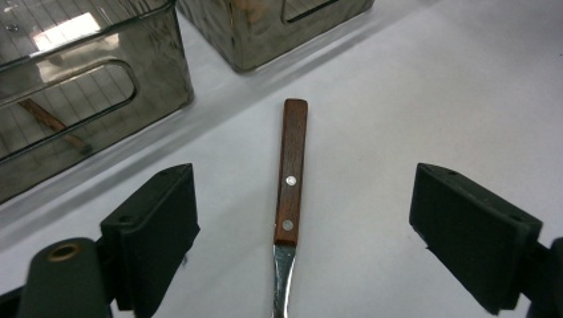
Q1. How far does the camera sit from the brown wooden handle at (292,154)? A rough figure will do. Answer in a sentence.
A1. The camera sees the brown wooden handle at (292,154) at a depth of 18 cm.

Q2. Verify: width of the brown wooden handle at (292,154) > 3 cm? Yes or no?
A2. No

